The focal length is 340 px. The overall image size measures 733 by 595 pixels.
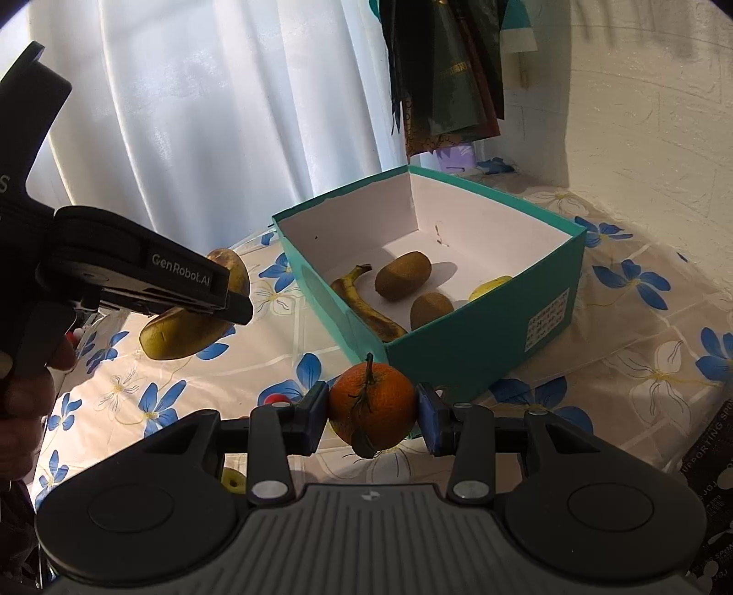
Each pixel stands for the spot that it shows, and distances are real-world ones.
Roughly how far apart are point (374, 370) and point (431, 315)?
0.202m

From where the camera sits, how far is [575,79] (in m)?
0.376

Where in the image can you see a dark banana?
(367, 307)

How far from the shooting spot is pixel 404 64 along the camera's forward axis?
37.5 centimetres

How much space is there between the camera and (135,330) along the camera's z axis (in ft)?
1.625

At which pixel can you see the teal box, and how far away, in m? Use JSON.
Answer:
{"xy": [458, 362], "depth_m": 0.232}

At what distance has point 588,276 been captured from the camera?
35.4 centimetres

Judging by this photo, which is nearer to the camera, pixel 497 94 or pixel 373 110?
pixel 497 94

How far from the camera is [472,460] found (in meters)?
0.066

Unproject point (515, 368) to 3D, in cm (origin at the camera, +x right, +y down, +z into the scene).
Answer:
(13.0, 5.4, 28.4)

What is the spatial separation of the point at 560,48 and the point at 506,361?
19.87 inches

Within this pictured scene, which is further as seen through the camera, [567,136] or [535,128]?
[535,128]

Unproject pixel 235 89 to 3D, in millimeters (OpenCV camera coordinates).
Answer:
(-255, -413, 511)

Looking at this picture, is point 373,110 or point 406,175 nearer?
point 406,175

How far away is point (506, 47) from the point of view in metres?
0.360

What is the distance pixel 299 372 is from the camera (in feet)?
1.129

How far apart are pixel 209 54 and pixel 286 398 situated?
0.614 m

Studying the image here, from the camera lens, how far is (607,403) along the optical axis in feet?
0.759

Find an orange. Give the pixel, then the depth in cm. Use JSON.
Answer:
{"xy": [374, 403], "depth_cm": 11.3}

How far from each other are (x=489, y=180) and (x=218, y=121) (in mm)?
546
